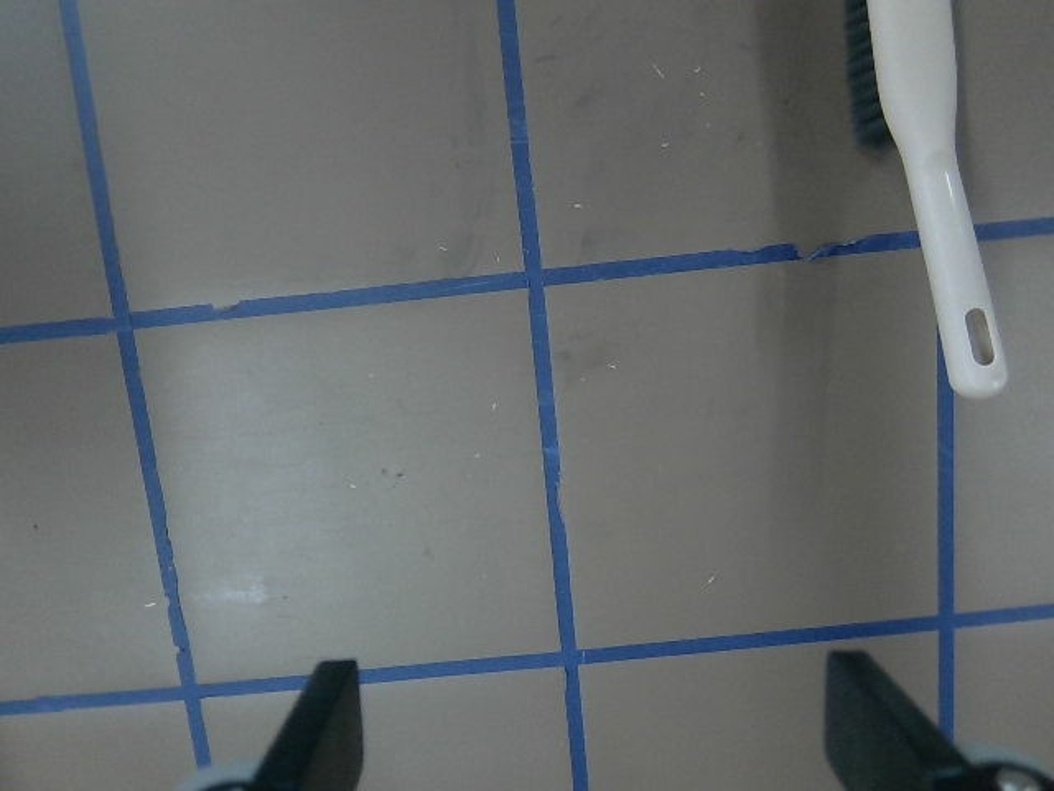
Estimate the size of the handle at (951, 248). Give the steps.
True span ≈ 12.2 cm
Opposite edges: (932, 154), (982, 396)
Span in pixels = √((982 − 932)² + (396 − 154)²) = 247 px
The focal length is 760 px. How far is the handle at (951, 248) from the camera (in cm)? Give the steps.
Depth = focal length × true span ÷ span in pixels = 760 × 12.2 ÷ 247 = 37.5 cm
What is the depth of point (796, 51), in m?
0.421
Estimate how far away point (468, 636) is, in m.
0.483
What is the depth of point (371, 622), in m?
0.482
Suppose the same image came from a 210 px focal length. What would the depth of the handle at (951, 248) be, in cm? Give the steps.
Depth = focal length × true span ÷ span in pixels = 210 × 12.2 ÷ 247 = 10.4 cm
